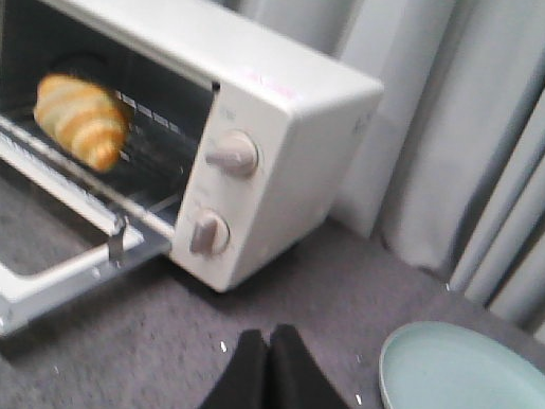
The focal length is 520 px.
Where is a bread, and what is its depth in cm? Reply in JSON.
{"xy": [77, 113], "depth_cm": 45.2}
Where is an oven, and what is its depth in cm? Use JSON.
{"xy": [250, 122], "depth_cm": 38.2}
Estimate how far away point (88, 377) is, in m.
0.367
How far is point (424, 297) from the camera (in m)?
0.603
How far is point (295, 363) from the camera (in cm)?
9.3
